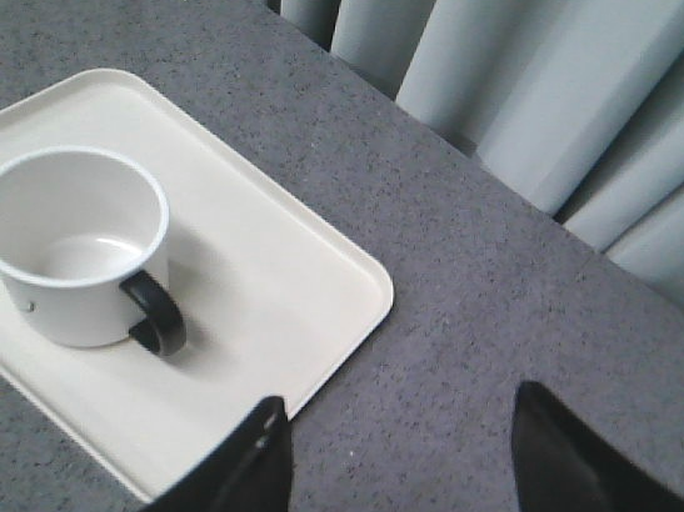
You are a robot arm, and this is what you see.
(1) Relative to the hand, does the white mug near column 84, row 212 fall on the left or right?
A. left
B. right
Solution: A. left
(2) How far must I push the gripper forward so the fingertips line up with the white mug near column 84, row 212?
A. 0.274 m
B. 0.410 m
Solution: A. 0.274 m
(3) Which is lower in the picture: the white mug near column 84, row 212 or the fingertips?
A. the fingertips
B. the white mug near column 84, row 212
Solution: A. the fingertips
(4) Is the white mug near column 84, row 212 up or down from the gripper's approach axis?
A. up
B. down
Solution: B. down
